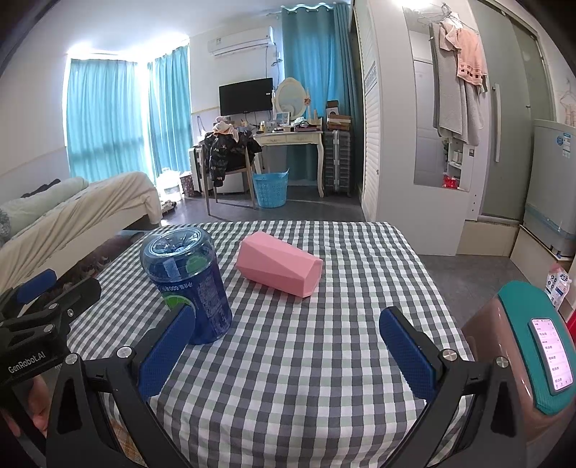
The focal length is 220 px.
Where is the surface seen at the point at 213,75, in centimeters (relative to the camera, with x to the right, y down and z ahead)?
(-100.8, -227.9, 229.4)

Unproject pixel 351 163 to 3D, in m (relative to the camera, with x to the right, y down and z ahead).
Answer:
(0.661, -0.810, 2.128)

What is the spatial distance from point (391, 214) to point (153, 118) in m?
3.79

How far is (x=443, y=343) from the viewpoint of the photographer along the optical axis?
0.18 metres

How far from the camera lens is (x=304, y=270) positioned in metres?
0.25

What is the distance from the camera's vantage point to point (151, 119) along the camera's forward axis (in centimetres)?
279.7

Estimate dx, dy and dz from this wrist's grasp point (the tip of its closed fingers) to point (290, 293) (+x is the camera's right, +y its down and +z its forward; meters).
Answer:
(0.002, 0.024, 0.130)

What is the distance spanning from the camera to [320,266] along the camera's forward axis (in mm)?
266

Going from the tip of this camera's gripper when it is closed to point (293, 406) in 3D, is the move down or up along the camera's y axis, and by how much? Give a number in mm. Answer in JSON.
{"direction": "down", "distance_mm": 98}

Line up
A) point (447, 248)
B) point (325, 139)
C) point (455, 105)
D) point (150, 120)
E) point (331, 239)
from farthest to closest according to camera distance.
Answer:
1. point (150, 120)
2. point (325, 139)
3. point (447, 248)
4. point (455, 105)
5. point (331, 239)

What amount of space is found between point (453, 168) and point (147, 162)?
3.99m

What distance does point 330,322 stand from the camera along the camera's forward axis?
23.1 cm

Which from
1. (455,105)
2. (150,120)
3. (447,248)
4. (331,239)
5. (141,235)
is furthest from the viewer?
(150,120)

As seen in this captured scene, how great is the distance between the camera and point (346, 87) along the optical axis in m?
2.03

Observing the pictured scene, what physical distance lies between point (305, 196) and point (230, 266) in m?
2.12

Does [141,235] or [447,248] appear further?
[141,235]

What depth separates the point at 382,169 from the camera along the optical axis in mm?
1043

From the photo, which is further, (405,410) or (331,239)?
(331,239)

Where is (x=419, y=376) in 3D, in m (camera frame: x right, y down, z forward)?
(0.049, 0.049, 0.060)

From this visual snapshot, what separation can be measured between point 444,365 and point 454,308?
108.4cm

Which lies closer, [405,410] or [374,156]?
[405,410]

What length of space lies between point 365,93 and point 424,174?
1030 millimetres

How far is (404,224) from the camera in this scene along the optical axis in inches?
45.38

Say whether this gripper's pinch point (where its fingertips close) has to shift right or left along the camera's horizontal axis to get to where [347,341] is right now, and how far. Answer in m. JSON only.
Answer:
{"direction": "right", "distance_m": 0.061}

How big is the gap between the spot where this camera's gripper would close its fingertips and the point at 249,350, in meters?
0.11

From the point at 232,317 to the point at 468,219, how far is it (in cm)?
146.7

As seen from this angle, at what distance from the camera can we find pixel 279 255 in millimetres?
261
